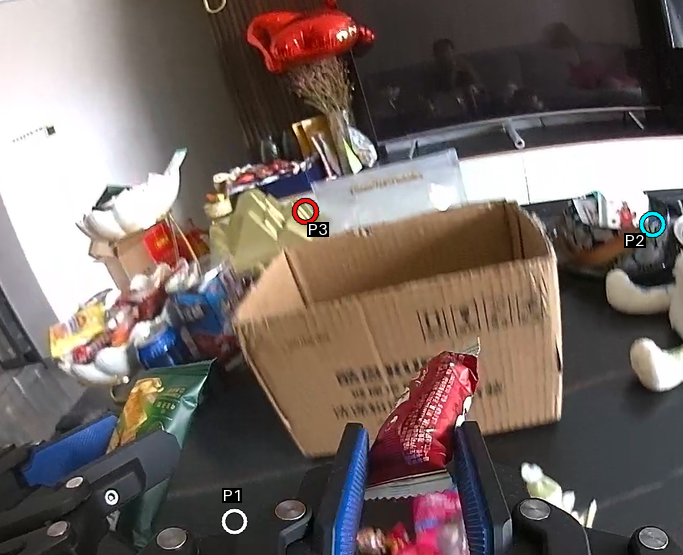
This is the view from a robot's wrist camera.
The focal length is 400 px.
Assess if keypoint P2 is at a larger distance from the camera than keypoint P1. Yep.
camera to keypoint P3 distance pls 583 millimetres.
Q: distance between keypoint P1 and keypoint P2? 572 millimetres.
